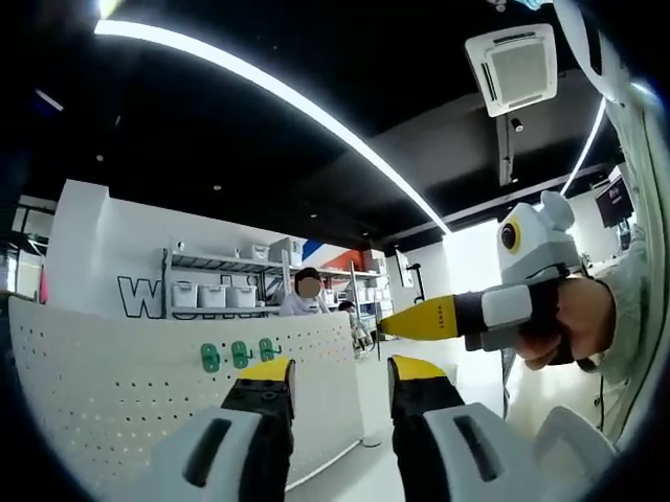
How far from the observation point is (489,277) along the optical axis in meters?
4.468

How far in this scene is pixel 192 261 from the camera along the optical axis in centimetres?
213.2

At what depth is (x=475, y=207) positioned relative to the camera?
4.245 metres

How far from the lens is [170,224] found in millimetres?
2237

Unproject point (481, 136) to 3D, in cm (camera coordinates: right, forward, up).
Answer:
(205.5, 237.8, 171.9)

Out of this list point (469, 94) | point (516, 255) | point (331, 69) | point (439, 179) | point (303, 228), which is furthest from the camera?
point (303, 228)

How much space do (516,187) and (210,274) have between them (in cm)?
596.0

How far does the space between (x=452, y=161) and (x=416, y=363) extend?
12.023ft

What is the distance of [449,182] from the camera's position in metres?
3.463

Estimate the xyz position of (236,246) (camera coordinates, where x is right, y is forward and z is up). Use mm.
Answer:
(-1509, 2994, 128)

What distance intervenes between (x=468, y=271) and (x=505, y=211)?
1866mm

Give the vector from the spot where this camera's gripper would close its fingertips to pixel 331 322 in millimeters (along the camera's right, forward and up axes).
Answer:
(-15, 354, -101)

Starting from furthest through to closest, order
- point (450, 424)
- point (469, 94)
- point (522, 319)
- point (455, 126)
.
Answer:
point (455, 126), point (469, 94), point (522, 319), point (450, 424)

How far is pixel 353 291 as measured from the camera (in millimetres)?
3924

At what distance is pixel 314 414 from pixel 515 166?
479.3 centimetres

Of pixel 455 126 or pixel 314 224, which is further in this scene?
pixel 314 224

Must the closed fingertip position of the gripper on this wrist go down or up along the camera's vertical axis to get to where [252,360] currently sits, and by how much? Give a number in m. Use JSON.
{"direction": "down", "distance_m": 0.119}

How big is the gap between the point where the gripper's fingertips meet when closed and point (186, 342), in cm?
24.5

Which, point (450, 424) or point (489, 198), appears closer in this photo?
point (450, 424)

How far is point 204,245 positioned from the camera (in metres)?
2.596

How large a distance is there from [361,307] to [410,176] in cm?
271.9

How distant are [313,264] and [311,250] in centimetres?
28.0

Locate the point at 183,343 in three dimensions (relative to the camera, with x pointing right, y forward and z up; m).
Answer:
(-0.213, 0.230, -0.121)

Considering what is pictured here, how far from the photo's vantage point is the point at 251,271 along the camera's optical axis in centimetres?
303.2

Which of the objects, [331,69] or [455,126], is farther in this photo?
[455,126]

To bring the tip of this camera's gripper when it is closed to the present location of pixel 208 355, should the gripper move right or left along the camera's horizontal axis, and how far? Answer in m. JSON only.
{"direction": "left", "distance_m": 0.184}

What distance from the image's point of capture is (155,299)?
1882mm
